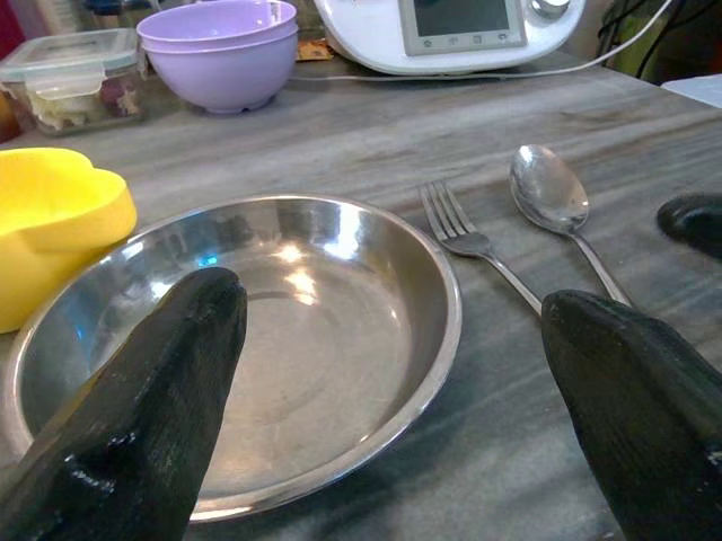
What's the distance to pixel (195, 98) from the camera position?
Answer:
407 mm
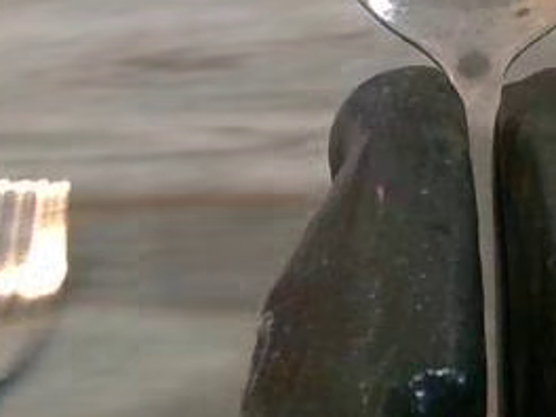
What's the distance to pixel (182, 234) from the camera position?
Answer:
227 mm
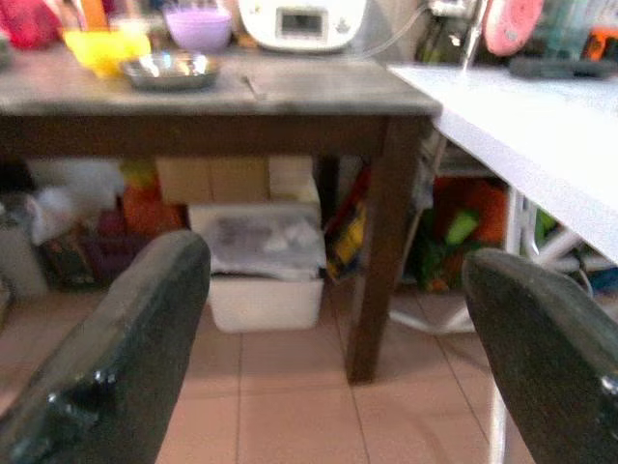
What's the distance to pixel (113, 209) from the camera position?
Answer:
1157 mm
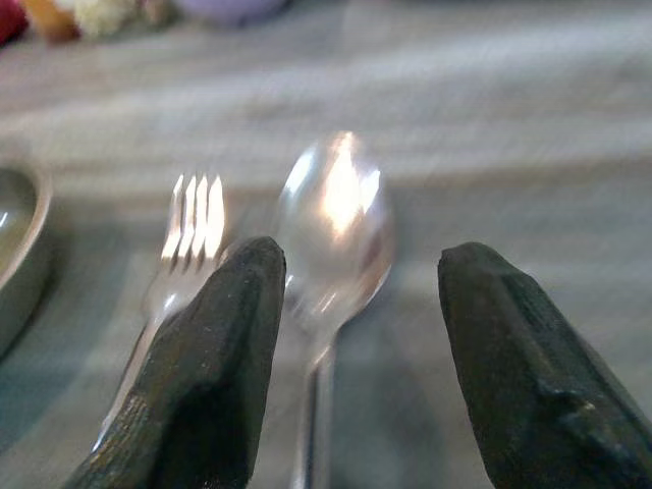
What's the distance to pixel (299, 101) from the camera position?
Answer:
212 mm
